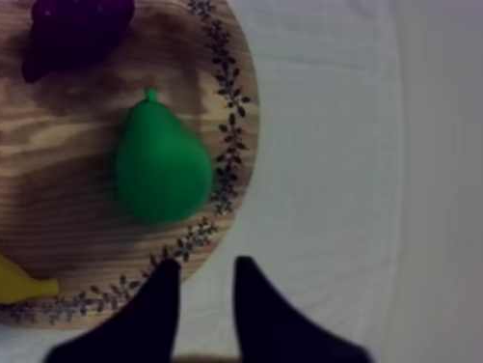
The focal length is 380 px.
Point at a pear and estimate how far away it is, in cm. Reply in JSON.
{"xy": [162, 174], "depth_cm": 21.8}
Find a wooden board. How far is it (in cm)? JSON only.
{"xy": [229, 116], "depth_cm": 28.0}
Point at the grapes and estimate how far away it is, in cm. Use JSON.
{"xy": [81, 19], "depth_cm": 19.4}
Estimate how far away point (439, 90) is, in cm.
34.8
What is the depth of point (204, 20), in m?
0.262
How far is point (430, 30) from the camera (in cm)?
34.1
